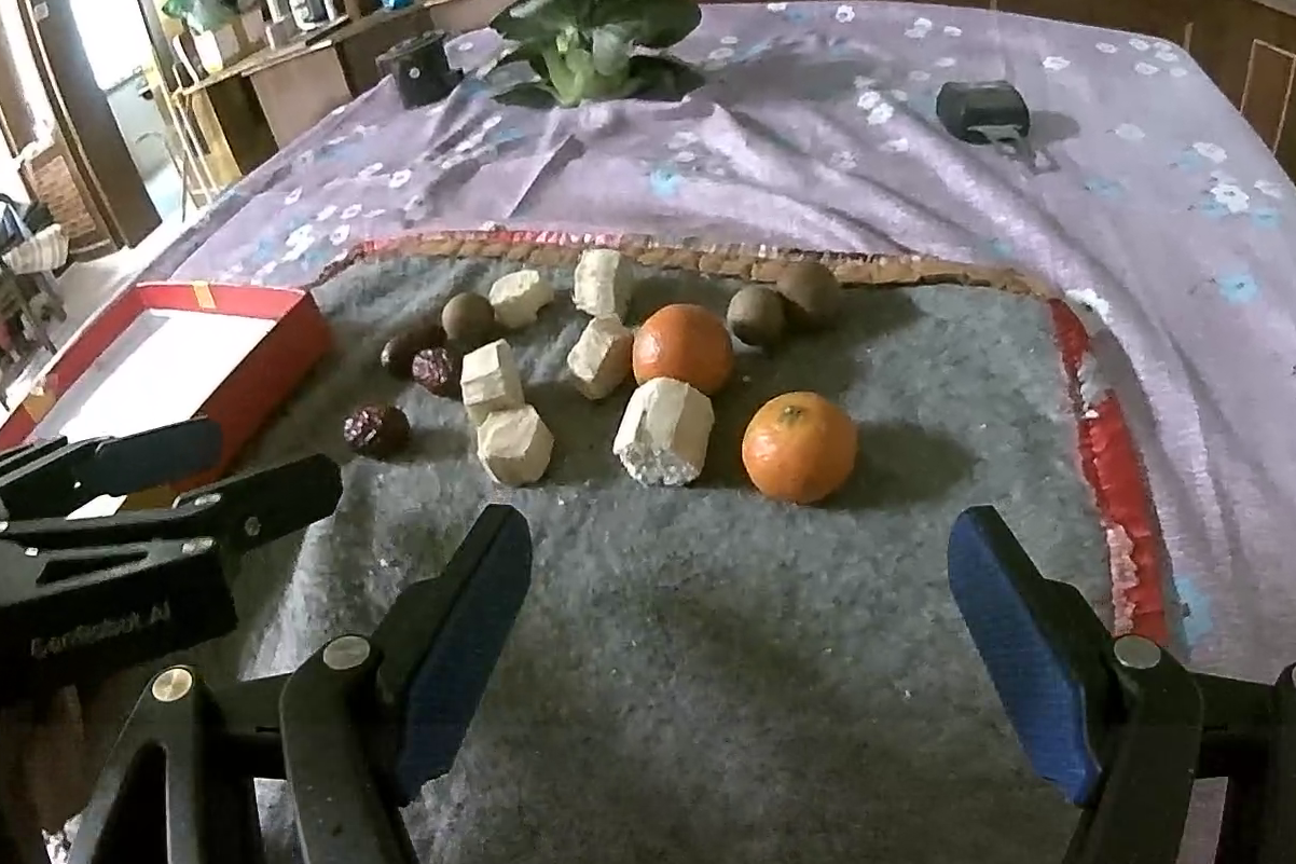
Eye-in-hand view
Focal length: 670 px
I'm about to grab the pale chunk at (666, 426). How wide is it? (Unit: cm)
=> The true width of the pale chunk at (666, 426) is 2.7cm.
